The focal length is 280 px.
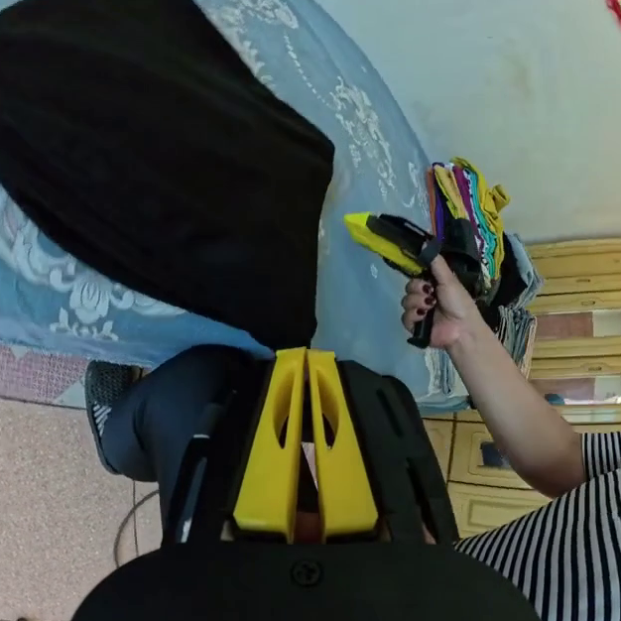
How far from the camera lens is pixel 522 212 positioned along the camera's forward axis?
123.2 cm

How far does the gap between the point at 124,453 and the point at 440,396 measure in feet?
2.438

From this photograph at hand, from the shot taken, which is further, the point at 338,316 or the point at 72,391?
the point at 72,391

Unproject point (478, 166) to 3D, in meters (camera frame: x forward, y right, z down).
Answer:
(1.052, 0.736, -0.675)

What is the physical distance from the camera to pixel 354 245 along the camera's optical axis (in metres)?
0.412

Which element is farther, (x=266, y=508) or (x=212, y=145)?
(x=212, y=145)

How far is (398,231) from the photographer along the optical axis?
28.6cm

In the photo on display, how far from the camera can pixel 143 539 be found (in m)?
0.486

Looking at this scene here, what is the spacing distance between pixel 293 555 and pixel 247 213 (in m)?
0.242

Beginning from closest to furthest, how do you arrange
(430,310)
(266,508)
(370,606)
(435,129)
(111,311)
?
(370,606), (266,508), (111,311), (430,310), (435,129)

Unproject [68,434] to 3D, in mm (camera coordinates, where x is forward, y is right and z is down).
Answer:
(447, -556, 251)

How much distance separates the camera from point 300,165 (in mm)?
298

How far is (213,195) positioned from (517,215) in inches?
65.39

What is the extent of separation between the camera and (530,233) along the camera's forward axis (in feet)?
4.437

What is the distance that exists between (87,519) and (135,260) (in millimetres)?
709

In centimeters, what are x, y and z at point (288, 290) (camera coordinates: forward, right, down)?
(25.7, -2.0, -1.9)

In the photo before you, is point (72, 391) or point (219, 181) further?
point (72, 391)

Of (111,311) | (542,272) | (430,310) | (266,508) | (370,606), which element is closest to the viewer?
(370,606)

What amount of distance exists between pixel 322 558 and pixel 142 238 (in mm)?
191

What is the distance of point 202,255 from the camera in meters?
0.197

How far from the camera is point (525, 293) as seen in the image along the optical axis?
112.8cm

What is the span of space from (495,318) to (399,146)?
2.555ft

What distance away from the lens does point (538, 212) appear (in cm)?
118.3
